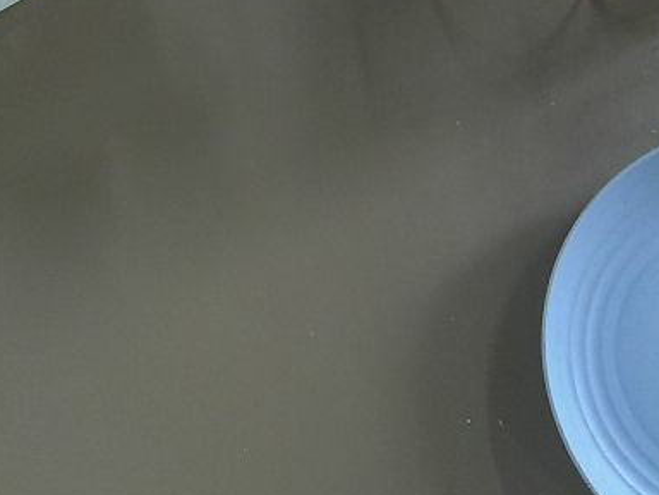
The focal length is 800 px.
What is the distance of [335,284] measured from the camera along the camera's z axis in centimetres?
40.8

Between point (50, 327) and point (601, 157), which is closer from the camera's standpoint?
point (50, 327)

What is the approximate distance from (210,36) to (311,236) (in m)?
0.121

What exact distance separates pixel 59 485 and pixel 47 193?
14.7 centimetres

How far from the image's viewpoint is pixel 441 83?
43.1cm

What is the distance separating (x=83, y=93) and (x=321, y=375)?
0.193 m

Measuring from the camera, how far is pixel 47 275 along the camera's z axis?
404mm

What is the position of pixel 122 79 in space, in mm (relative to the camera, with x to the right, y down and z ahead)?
(-109, -88, 425)

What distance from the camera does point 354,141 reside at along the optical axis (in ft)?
1.389

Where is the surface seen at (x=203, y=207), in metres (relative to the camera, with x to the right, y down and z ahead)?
(-0.065, -0.021, 0.414)

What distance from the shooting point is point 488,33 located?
1.435 ft

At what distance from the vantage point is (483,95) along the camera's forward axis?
431 millimetres

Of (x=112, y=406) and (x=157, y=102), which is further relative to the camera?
(x=157, y=102)

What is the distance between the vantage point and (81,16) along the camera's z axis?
431mm

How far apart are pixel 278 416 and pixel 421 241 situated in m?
0.115

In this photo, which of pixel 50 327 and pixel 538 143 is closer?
pixel 50 327

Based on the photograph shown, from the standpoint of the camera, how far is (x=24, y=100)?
1.382 ft

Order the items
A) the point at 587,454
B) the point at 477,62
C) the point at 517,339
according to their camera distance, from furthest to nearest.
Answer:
1. the point at 477,62
2. the point at 517,339
3. the point at 587,454

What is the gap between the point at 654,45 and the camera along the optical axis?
440mm

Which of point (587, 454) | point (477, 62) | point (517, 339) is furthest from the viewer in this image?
point (477, 62)

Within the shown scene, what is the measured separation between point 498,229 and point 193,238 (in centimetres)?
15.8

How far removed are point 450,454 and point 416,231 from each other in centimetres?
11.5

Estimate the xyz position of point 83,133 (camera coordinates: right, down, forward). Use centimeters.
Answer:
(-12.9, -5.9, 41.9)
